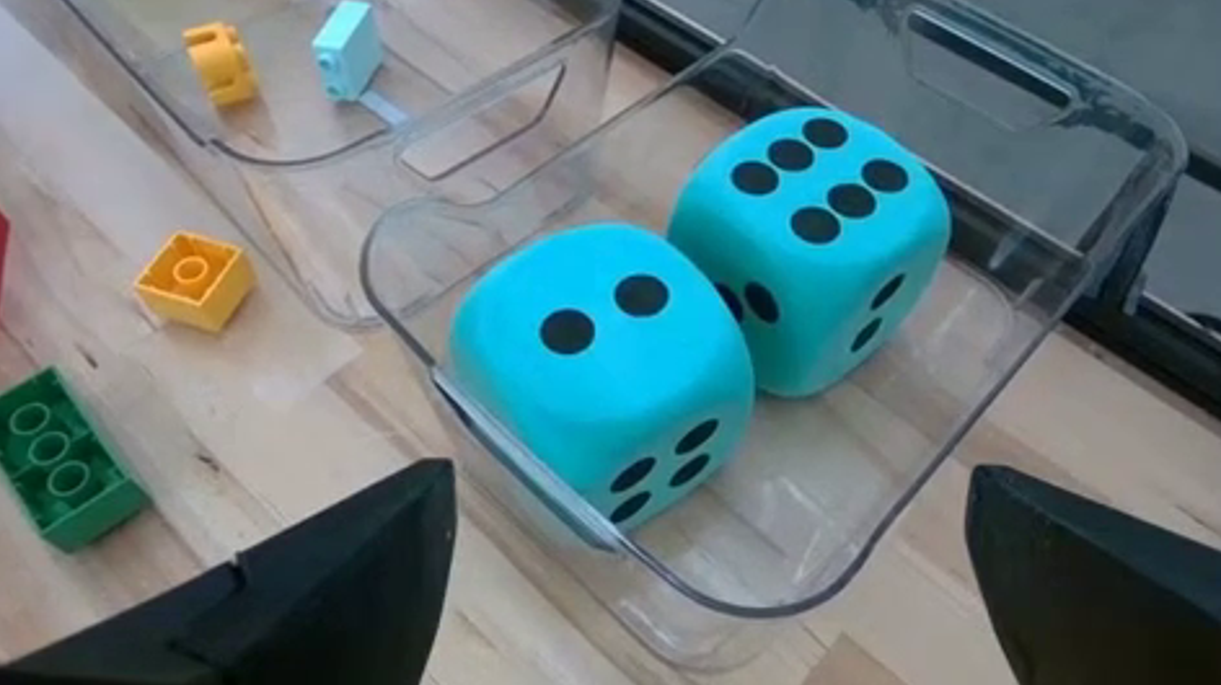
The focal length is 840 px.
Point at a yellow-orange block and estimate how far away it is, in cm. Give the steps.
Position in the image: (197, 280)
Edges: (159, 253), (237, 308)
Apparent size = sqrt((237 - 159)^2 + (308 - 253)^2) = 95 px
Real size ≈ 3.9 cm
Depth = focal length * real size / apparent size = 840 * 3.9 / 95 = 34.5 cm
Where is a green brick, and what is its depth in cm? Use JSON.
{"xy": [81, 495], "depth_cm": 29.1}
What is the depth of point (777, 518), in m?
0.322
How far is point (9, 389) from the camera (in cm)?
33.5
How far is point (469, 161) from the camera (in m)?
0.417
